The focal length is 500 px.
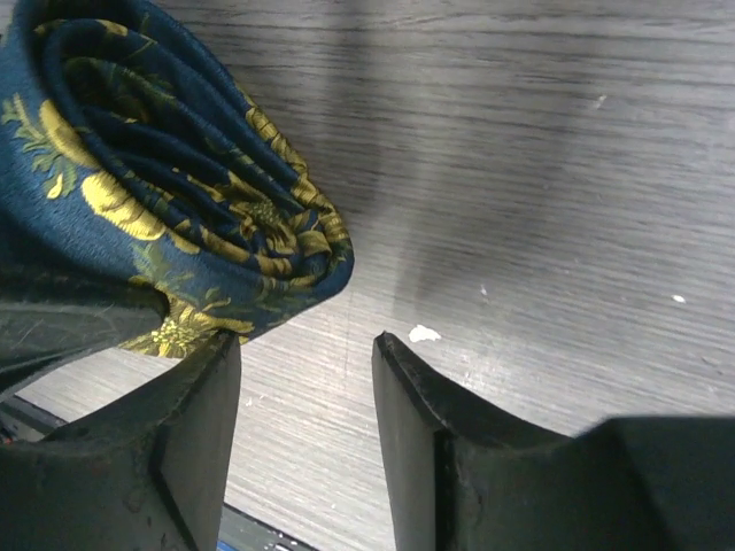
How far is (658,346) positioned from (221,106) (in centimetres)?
12.6

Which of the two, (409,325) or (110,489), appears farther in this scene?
(409,325)

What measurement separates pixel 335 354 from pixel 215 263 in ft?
0.28

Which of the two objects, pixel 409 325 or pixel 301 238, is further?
pixel 409 325

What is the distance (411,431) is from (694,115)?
0.08m

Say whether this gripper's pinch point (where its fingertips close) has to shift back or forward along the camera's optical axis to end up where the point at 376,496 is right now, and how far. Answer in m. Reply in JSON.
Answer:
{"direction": "forward", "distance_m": 0.078}

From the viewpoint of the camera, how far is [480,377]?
161 millimetres

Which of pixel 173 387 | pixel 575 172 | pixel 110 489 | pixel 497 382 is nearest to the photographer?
pixel 110 489

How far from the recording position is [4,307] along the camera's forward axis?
0.293 feet

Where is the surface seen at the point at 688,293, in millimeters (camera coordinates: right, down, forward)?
(74, 4, 122)

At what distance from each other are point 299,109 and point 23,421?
0.37m

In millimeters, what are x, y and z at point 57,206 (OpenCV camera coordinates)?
(-62, -14, 94)

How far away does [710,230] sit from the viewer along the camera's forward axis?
0.11 m

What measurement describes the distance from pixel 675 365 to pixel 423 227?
0.239ft

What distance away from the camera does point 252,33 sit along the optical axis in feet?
0.41

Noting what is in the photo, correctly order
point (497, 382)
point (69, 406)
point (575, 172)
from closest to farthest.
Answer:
point (575, 172) < point (497, 382) < point (69, 406)

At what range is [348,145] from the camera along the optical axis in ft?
0.44

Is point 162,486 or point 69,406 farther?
point 69,406

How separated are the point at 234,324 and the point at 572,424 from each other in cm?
10.7

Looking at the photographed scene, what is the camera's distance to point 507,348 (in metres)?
0.15

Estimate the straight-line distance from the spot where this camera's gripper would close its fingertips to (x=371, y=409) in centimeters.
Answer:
5.8

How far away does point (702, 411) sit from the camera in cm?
13.9

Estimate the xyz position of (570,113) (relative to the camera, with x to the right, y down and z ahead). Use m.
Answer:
(0.043, -0.034, 0.110)

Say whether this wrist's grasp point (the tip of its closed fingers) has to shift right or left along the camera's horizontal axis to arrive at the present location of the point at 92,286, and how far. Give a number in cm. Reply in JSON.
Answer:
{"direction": "left", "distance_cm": 4.1}

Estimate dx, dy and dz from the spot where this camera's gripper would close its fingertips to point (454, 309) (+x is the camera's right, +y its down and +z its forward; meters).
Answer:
(0.044, -0.010, 0.002)

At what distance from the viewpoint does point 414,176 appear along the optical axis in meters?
0.13

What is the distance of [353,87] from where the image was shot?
0.12 m
